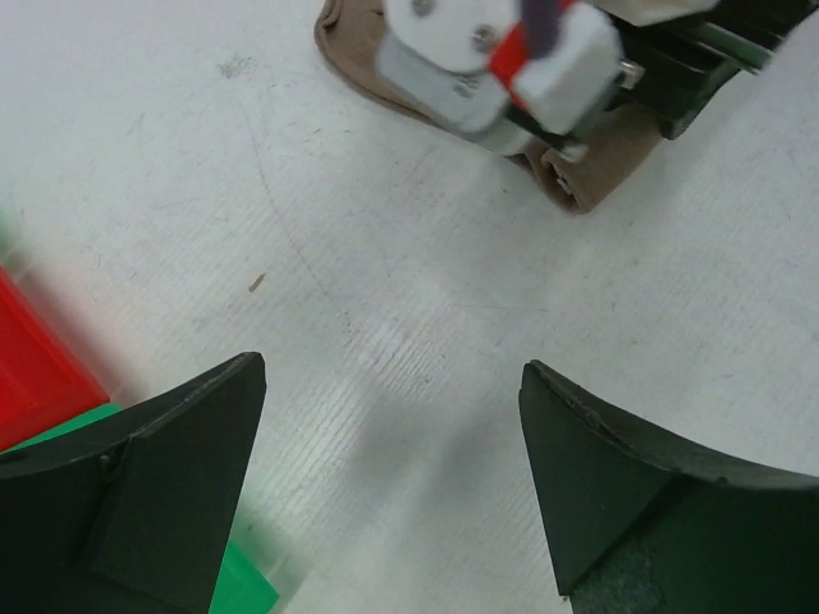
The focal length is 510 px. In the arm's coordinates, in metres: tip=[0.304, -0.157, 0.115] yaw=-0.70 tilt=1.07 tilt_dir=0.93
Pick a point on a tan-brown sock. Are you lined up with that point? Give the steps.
Tan-brown sock: pixel (351, 28)
Going straight down, the gripper lands at: (418, 384)
Offset right in the picture ≈ -0.040 m
Offset up in the picture ≈ 0.199 m
Picture right, in the arm's axes = (cos(yaw), sin(yaw)) = (cos(-0.70), sin(-0.70)) = (0.765, -0.644)
Picture up, in the arm's axes = (-sin(yaw), cos(yaw)) = (0.644, 0.765)
Move = offset right × picture right + offset up × picture up = -0.040 × (0.765, -0.644) + 0.199 × (0.644, 0.765) = (0.098, 0.178) m
New position = tip + move = (0.304, -0.157) + (0.098, 0.178) = (0.402, 0.021) m
Length of the move = √(0.098² + 0.178²) = 0.203 m
Lined up (within 0.02 m)? 0.203 ≥ 0.02, so no
